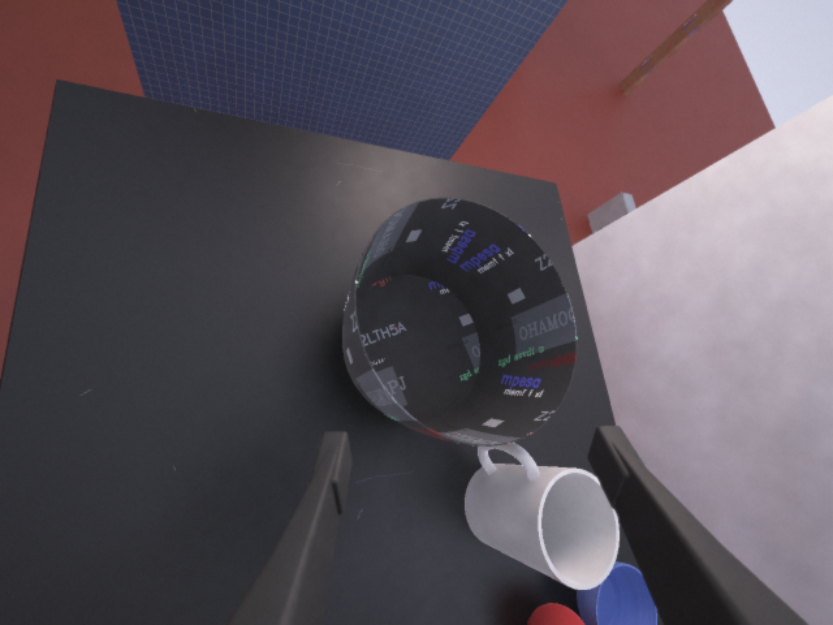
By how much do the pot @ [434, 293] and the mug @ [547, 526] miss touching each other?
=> 0.014 meters
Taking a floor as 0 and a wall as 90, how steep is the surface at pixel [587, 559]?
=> 89°
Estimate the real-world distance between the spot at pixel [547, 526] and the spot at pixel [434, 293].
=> 0.255 meters
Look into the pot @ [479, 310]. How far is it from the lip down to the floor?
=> 0.119 meters
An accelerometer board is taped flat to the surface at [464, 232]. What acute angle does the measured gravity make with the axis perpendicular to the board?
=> 82°
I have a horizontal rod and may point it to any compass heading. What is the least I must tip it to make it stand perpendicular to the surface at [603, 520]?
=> 1°
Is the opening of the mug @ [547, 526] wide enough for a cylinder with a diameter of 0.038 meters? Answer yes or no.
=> yes
